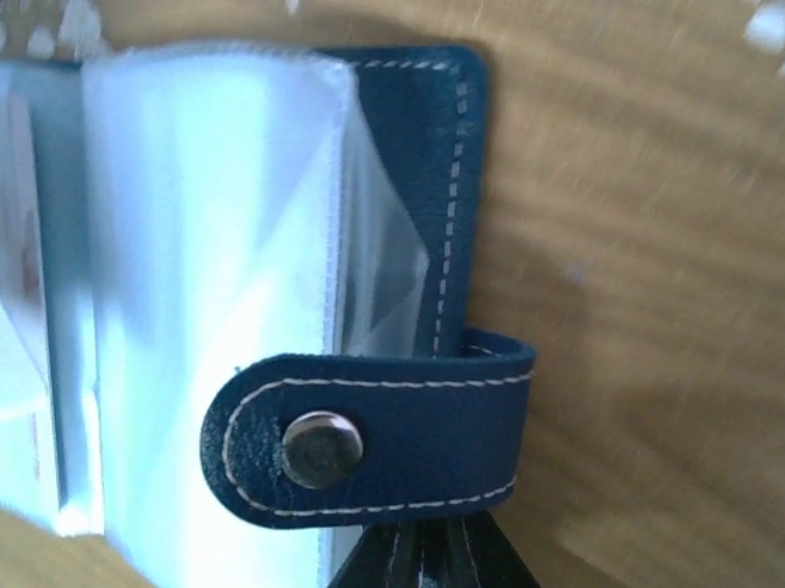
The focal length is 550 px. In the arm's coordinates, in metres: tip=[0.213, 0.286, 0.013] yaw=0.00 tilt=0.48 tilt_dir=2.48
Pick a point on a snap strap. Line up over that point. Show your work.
Snap strap: pixel (319, 441)
Where the gripper would land: (431, 527)
Error right in the image ≈ -0.001 m
Error up in the image ≈ 0.026 m
Image right, in the arm's axes = (cos(yaw), sin(yaw)) = (cos(0.00), sin(0.00)) = (1.000, 0.000)
Image up, in the arm's axes = (-sin(yaw), cos(yaw)) = (0.000, 1.000)
Move = error right × image right + error up × image up = -0.001 × (1.000, 0.000) + 0.026 × (0.000, 1.000) = (-0.001, 0.026) m
Target = tip + move = (0.213, 0.286) + (-0.001, 0.026) = (0.212, 0.312) m
Length of the move = √((-0.001)² + 0.026²) = 0.026 m
Lined up already (within 0.02 m)? 0.026 ≥ 0.02, so no
